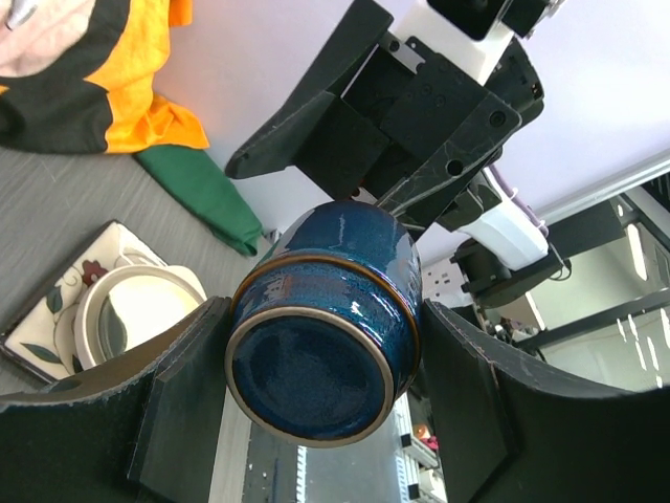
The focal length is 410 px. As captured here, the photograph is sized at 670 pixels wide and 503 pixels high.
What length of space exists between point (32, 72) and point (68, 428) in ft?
1.714

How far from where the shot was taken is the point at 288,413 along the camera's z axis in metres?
0.125

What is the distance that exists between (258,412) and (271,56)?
667 millimetres

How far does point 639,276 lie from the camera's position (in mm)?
3860

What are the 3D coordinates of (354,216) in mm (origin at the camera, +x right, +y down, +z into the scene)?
(7, -14, 154)

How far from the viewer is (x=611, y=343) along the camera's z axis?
3.807 meters

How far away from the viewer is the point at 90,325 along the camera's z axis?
397mm

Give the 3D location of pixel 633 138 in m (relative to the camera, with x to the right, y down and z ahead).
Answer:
(0.576, -0.222, 0.786)

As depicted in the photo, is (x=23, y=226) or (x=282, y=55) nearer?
(x=23, y=226)

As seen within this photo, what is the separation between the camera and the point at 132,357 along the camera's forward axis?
88 millimetres

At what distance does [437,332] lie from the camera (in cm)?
11.7

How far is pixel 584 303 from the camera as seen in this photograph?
3984 millimetres

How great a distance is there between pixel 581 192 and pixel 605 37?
313 millimetres

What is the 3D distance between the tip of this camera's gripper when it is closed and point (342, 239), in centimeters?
2.8

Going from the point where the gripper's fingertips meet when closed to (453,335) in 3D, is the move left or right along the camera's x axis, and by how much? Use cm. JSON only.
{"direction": "right", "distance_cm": 3.3}

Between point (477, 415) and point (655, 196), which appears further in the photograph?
point (655, 196)

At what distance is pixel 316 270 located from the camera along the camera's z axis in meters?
0.120

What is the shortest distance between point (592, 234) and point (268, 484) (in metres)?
0.931

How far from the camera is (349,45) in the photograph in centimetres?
21.5

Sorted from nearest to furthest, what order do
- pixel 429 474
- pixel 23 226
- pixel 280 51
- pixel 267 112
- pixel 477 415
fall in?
pixel 477 415, pixel 23 226, pixel 280 51, pixel 267 112, pixel 429 474

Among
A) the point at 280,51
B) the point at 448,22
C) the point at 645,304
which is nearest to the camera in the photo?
the point at 448,22

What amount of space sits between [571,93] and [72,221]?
31.60 inches

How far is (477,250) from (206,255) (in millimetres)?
417

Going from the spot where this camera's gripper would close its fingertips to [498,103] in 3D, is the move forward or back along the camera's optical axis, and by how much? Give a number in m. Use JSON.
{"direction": "forward", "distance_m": 0.055}

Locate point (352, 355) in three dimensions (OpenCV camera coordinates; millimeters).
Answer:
(4, 28, 113)

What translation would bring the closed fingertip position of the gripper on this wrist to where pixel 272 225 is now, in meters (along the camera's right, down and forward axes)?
(-0.136, -0.079, 0.756)

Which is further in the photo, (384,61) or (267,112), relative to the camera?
(267,112)
